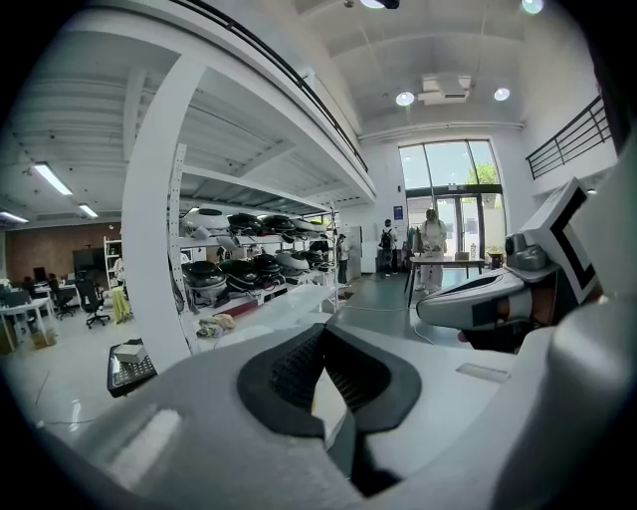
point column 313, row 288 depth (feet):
7.5
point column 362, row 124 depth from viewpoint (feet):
12.7
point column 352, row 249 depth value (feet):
14.8
